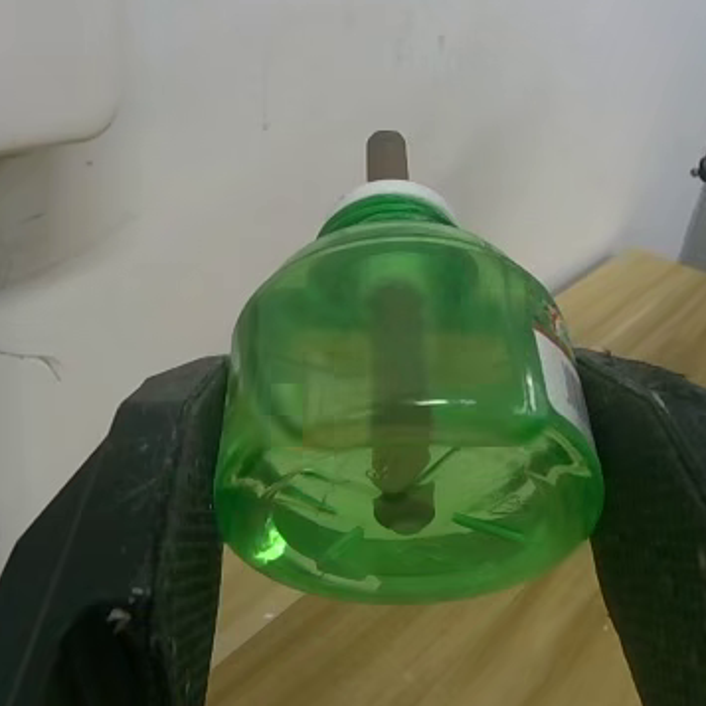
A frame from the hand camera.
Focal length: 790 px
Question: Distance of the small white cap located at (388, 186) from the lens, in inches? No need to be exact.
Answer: 5 inches

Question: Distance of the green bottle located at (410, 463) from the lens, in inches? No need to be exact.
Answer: 3 inches

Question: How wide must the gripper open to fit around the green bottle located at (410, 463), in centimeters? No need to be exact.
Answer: 4 centimeters

